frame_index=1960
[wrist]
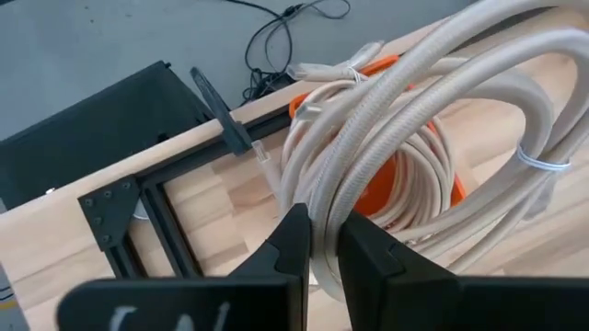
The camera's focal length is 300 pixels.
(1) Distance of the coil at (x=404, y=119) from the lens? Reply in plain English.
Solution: The z-distance from the camera to the coil at (x=404, y=119) is 8.4cm.
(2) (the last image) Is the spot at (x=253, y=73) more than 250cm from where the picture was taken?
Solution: no
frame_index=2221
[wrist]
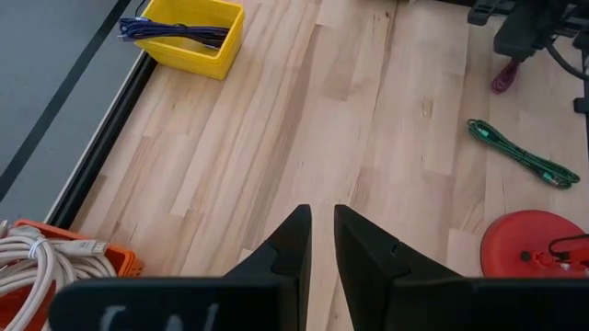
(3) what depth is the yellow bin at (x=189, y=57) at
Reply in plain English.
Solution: The yellow bin at (x=189, y=57) sits 46.1cm from the camera.
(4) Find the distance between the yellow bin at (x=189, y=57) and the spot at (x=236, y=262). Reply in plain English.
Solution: Straight-line distance, the yellow bin at (x=189, y=57) to the spot at (x=236, y=262): 31.8cm.
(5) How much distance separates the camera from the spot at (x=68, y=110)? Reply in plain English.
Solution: The range from the camera to the spot at (x=68, y=110) is 146.2cm.
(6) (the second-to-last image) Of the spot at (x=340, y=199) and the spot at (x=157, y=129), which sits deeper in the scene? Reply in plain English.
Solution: In terms of distance to the camera, between the spot at (x=340, y=199) and the spot at (x=157, y=129) the larger belongs to the spot at (x=157, y=129).
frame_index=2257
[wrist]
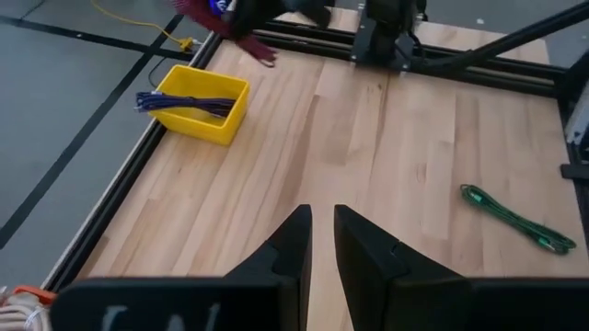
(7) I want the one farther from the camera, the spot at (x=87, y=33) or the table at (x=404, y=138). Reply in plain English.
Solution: Out of the spot at (x=87, y=33) and the table at (x=404, y=138), the one further from the camera is the spot at (x=87, y=33).
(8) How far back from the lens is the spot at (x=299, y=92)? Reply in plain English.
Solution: Measured from the camera, the spot at (x=299, y=92) is 61.1cm away.
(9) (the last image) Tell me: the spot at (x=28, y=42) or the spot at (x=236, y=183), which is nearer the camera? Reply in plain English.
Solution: Of the spot at (x=28, y=42) and the spot at (x=236, y=183), the camera is closer to the spot at (x=236, y=183).
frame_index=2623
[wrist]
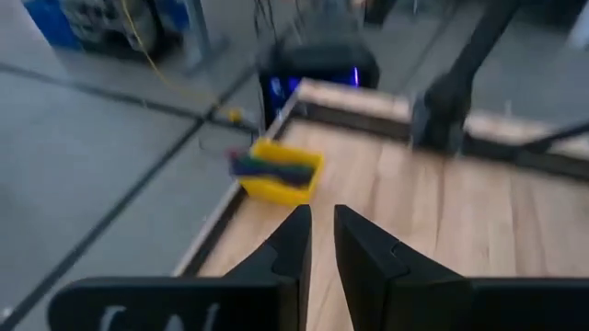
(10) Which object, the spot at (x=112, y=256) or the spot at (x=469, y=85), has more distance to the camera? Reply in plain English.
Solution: Of the spot at (x=112, y=256) and the spot at (x=469, y=85), the one farther from the camera is the spot at (x=112, y=256).
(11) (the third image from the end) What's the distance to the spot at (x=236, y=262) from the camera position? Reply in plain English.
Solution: The distance between the lens and the spot at (x=236, y=262) is 40.8cm.
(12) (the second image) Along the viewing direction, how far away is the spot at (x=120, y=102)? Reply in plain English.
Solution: The spot at (x=120, y=102) sits 48.3cm from the camera.
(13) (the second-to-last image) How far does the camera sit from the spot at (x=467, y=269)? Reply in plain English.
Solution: The spot at (x=467, y=269) has a depth from the camera of 43.4cm.
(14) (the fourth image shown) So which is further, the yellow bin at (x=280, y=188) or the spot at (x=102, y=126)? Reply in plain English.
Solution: Seen from the camera, of the yellow bin at (x=280, y=188) and the spot at (x=102, y=126) the further one is the spot at (x=102, y=126).
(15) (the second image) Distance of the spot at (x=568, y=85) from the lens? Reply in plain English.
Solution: The distance between the lens and the spot at (x=568, y=85) is 50.4cm.
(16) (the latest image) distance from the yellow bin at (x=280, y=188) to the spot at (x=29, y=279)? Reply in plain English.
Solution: The yellow bin at (x=280, y=188) and the spot at (x=29, y=279) sit about 154.8cm from each other.
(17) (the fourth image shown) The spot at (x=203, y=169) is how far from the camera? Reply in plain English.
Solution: From where the picture was taken, the spot at (x=203, y=169) is about 183.1cm away.
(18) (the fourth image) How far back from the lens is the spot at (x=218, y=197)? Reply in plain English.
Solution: Judging by eye, the spot at (x=218, y=197) is 168.4cm from the camera.
